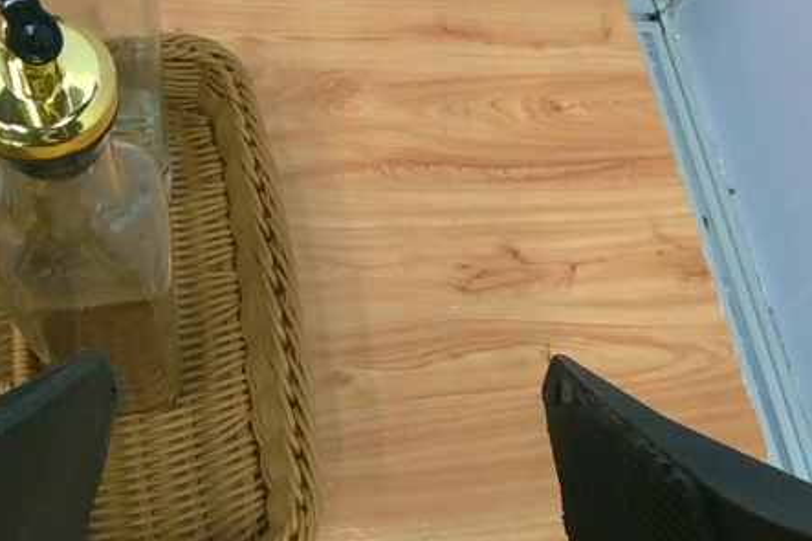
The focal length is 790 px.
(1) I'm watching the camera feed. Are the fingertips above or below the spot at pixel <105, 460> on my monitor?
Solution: above
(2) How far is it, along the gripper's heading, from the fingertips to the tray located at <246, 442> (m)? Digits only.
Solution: 0.115
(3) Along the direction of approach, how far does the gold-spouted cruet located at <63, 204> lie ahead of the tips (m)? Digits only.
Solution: 0.062
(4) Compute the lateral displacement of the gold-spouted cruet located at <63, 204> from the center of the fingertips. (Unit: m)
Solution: 0.068 to the left
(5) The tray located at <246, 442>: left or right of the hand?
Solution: left
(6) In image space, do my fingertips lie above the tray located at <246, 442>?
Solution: yes
